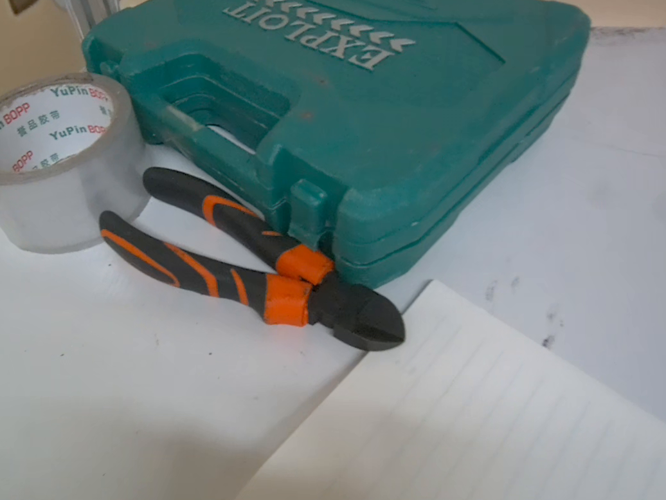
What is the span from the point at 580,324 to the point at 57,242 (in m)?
0.251

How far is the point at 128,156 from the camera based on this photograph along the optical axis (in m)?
0.217

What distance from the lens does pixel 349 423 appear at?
0.542 ft

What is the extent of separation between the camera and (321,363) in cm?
18.1

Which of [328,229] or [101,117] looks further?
[101,117]

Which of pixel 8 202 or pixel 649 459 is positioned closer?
pixel 649 459

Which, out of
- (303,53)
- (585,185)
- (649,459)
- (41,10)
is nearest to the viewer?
(649,459)

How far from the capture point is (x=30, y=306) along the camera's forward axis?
19.1cm

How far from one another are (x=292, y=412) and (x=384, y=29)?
0.195 metres

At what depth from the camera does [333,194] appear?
0.580 ft

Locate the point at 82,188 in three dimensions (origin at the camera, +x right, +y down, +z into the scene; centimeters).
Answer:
(-12.5, -2.9, 19.8)

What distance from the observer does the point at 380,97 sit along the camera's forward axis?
209mm

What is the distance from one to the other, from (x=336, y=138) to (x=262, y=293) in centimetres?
6.9

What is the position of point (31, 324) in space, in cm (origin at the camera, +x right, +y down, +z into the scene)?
(-14.7, 3.3, 18.4)

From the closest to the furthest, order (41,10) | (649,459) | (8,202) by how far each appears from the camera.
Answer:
(649,459)
(8,202)
(41,10)

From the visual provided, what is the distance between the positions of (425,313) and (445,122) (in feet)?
0.250

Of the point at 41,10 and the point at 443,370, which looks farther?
the point at 41,10

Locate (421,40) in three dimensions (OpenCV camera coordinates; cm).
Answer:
(4.2, -10.0, 24.2)

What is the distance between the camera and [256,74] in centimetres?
22.9

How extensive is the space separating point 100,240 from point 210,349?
9.3cm

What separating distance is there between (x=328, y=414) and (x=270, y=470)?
0.099 feet

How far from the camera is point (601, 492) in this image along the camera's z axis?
15.7 cm

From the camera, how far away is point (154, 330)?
186 millimetres
